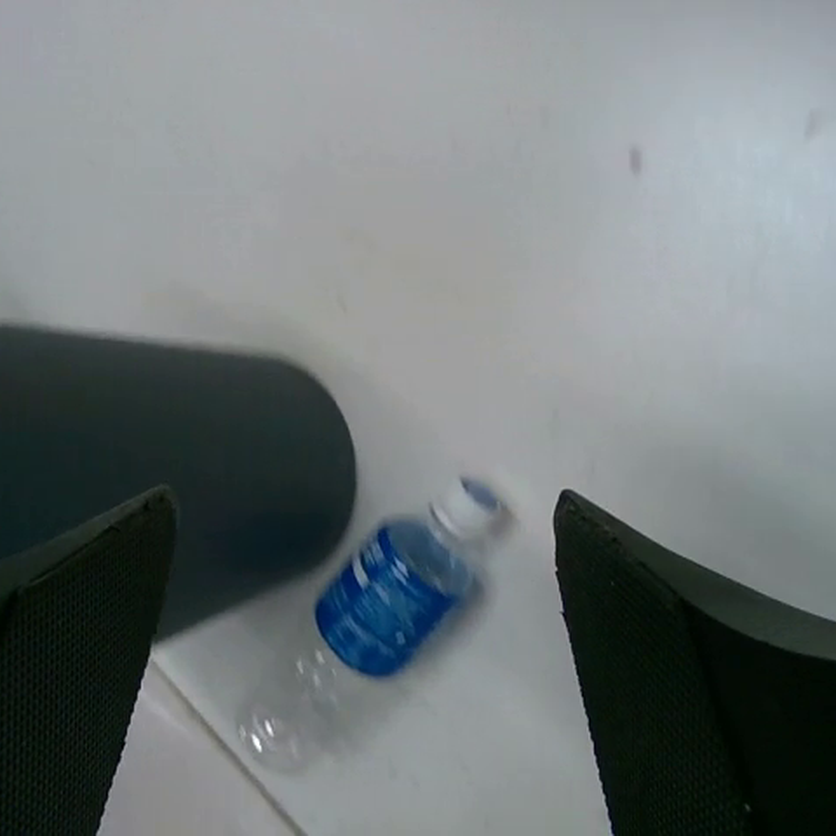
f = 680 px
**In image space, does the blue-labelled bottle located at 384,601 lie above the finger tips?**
no

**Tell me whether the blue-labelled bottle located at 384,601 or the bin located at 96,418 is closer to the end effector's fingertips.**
the bin

